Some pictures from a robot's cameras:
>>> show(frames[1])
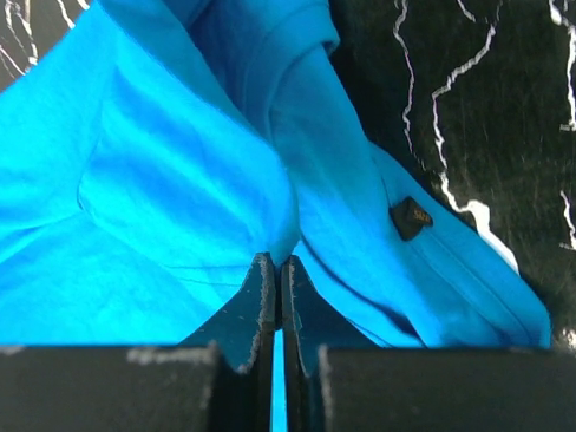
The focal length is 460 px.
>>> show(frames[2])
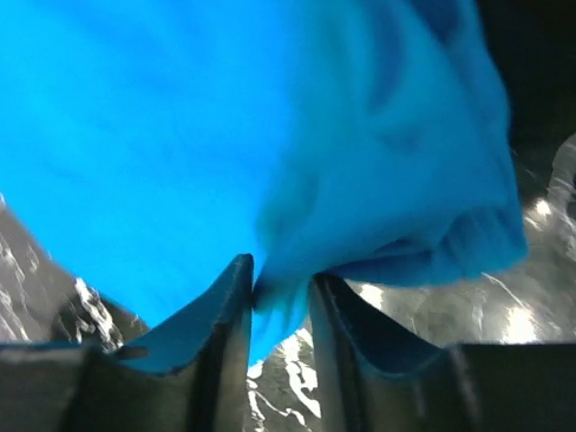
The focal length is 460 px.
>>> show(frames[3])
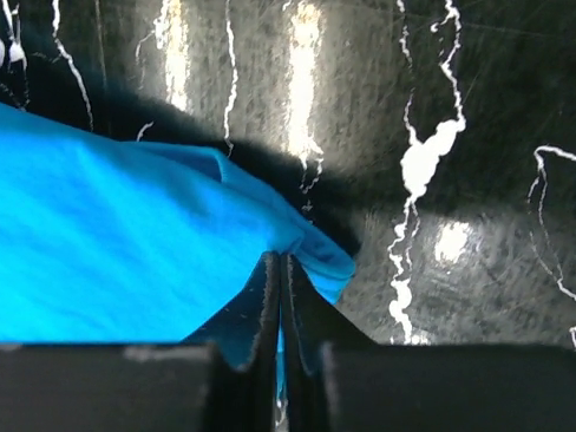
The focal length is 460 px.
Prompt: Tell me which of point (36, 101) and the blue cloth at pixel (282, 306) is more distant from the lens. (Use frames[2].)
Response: Point (36, 101) is more distant.

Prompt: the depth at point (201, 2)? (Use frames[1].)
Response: The camera is 201 millimetres from point (201, 2).

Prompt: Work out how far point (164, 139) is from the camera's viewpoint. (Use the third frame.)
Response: Roughly 182 millimetres from the viewpoint.

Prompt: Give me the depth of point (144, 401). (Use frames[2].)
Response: Approximately 48 millimetres.

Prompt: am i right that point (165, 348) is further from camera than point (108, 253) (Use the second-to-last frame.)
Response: nope

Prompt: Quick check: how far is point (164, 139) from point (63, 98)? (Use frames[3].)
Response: I get 53 millimetres.

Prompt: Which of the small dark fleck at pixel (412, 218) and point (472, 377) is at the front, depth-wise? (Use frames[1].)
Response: Going with point (472, 377).

